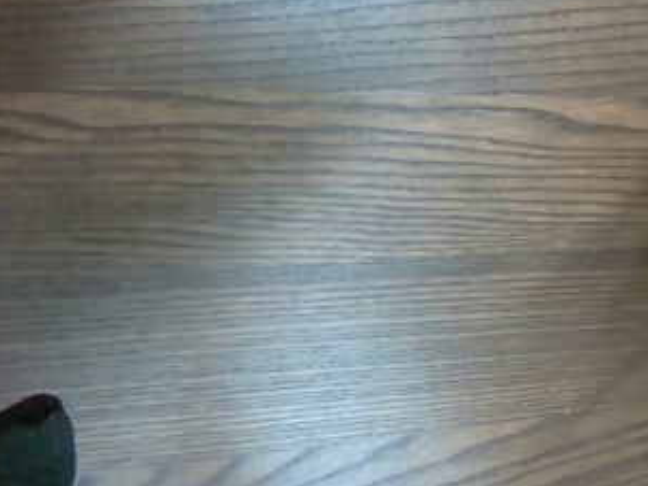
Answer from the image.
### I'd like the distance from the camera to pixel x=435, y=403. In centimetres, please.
Around 33.5 cm

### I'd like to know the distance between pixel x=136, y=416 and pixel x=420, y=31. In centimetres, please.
Around 19.7 cm

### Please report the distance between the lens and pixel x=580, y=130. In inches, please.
Around 11.7 in

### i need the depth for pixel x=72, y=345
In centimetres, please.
Around 29.4 cm

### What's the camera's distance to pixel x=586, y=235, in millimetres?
Around 317 mm

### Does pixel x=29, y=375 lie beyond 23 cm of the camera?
Yes

